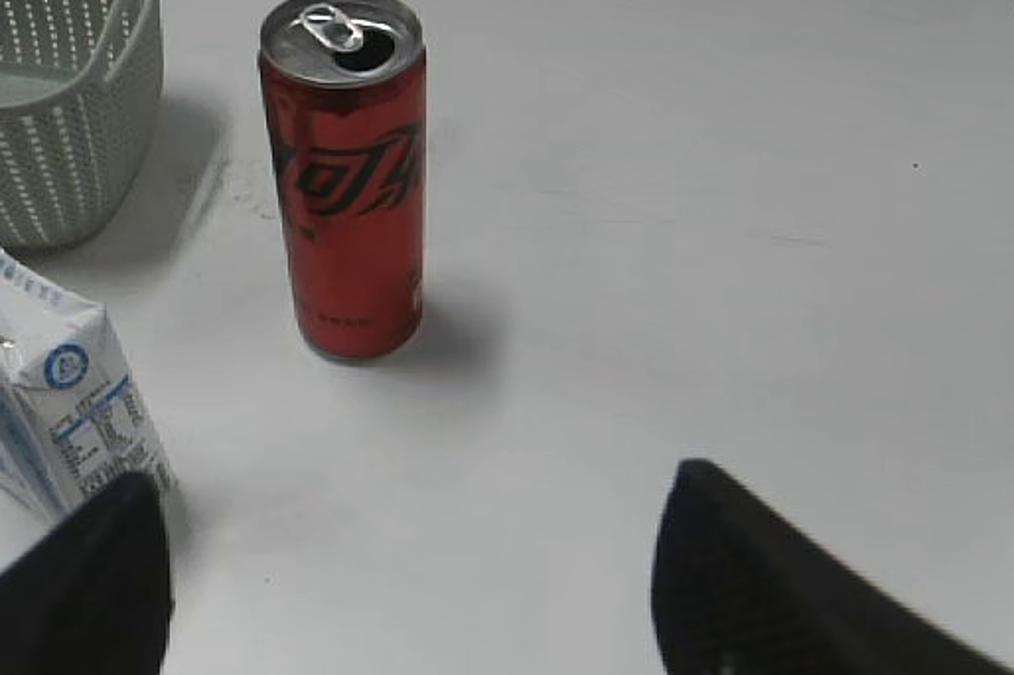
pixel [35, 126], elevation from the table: 8.3 cm
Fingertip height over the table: 20.5 cm
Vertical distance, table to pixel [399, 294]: 3.4 cm
